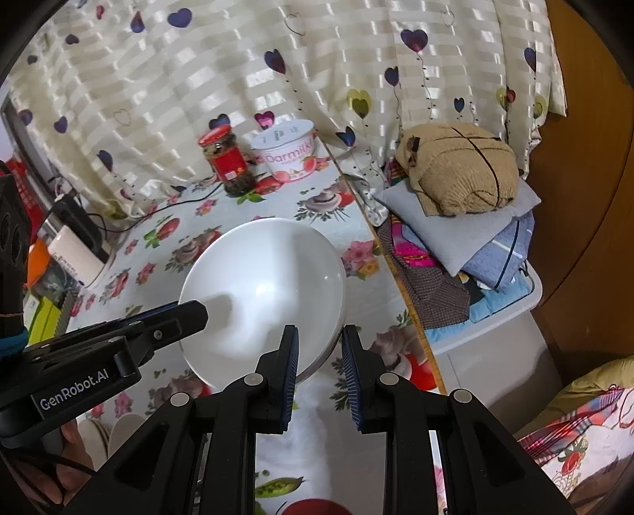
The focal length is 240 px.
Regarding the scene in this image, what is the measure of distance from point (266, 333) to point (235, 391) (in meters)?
0.101

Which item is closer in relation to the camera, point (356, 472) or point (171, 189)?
point (356, 472)

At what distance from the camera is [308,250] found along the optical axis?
15.7 centimetres

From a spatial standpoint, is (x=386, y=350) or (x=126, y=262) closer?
(x=386, y=350)

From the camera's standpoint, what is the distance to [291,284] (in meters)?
0.173

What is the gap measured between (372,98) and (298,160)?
24.3 cm

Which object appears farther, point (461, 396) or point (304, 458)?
point (304, 458)

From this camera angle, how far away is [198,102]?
37.1 centimetres

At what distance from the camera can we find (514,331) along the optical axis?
70.1 centimetres

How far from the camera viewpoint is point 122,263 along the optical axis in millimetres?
446

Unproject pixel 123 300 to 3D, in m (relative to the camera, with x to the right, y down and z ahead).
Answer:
(-0.375, 0.061, 0.361)

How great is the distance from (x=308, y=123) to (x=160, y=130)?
34.5 centimetres

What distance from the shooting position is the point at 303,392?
8.04 inches

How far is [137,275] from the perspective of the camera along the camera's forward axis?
391mm

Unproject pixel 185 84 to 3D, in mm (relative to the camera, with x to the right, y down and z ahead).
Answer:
(-257, -364, 322)

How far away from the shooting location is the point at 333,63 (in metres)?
0.361

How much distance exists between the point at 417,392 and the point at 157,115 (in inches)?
24.59
